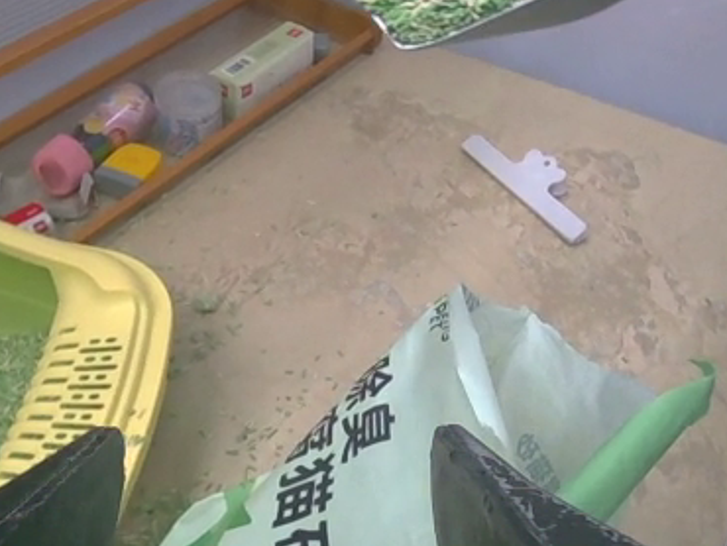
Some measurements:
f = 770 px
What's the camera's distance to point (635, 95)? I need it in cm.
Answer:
roughly 79.6 cm
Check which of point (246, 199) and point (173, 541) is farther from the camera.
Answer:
point (246, 199)
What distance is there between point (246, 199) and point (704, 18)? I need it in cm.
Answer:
roughly 44.5 cm
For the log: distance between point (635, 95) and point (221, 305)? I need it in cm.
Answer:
roughly 48.7 cm
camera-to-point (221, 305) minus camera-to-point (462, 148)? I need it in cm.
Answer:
roughly -14.3 cm
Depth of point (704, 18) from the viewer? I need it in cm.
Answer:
roughly 71.9 cm
